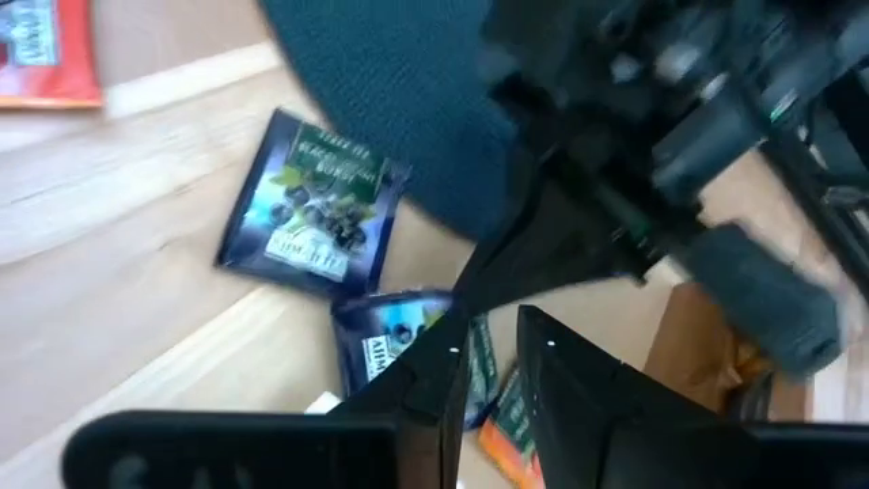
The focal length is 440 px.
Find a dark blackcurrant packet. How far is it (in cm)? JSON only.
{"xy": [308, 230], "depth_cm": 18.3}
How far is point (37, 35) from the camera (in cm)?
15.2
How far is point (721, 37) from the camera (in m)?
0.12
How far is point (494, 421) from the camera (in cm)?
19.9
